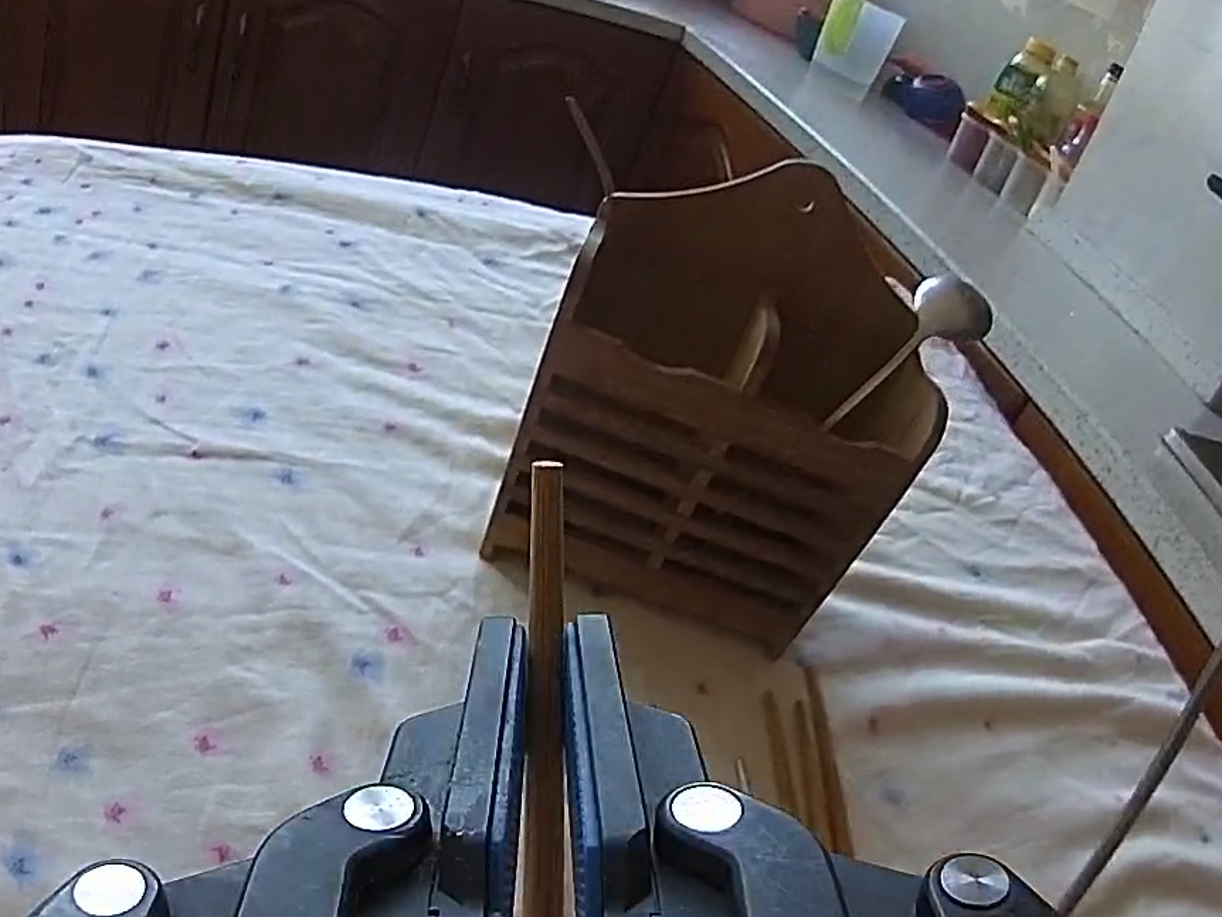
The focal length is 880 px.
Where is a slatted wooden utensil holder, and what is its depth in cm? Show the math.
Position in the image: (720, 316)
Edges: (668, 608), (819, 167)
Size in pixels = √((819 − 668)² + (608 − 167)²) = 466 px
Physical size ≈ 18.5 cm
Distance from the camera = focal length × physical size ÷ size in pixels = 880 × 18.5 ÷ 466 = 34.9 cm
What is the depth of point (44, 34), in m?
1.08
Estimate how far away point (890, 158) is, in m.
0.98
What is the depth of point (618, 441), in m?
0.31
